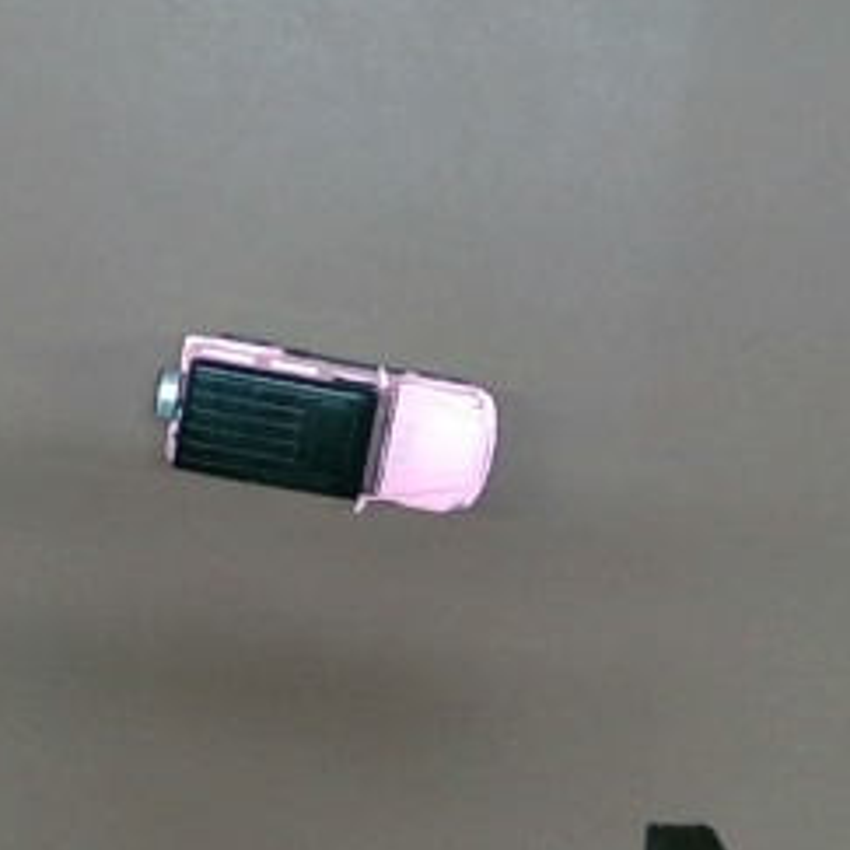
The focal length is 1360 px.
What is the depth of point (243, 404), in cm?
49.8
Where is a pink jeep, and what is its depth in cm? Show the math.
Location: (271, 414)
Edge pixels: (159, 395), (492, 458)
Size in the image = sqrt((492 - 159)^2 + (458 - 395)^2) = 339 px
Real size: about 12.9 cm
Distance = focal length * real size / size in the image = 1360 * 12.9 / 339 = 51.8 cm
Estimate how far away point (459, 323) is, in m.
0.546
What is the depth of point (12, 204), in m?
0.538
